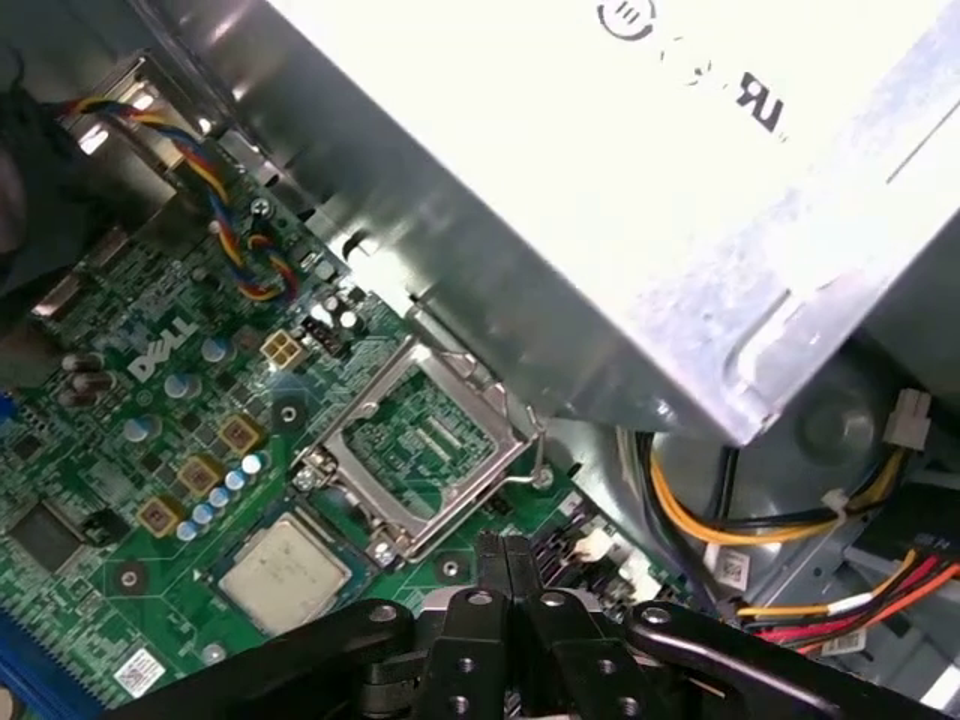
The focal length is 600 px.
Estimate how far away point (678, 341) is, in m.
0.062
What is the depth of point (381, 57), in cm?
6.3
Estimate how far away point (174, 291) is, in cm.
20.1
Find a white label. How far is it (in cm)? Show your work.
Location: (141, 671)
Endpoints: (124, 688), (154, 659)
Size in the image = √((154 − 124)² + (688 − 659)²) = 42 px
True size ≈ 1.3 cm
Distance = focal length × true size / size in the image = 600 × 1.3 / 42 = 18.6 cm
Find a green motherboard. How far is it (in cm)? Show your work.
Location: (135, 554)
Endpoints: (57, 658), (397, 317)
Size in the image = √((397 − 57)² + (658 − 317)²) = 482 px
True size ≈ 15.8 cm
Distance = focal length × true size / size in the image = 600 × 15.8 / 482 = 19.7 cm
